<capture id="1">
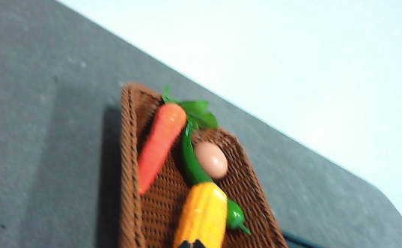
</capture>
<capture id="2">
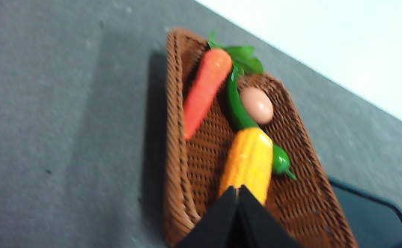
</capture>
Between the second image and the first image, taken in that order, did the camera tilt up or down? up
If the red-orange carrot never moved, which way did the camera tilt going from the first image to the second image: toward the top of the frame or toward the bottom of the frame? toward the bottom of the frame
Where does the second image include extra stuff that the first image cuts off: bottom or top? bottom
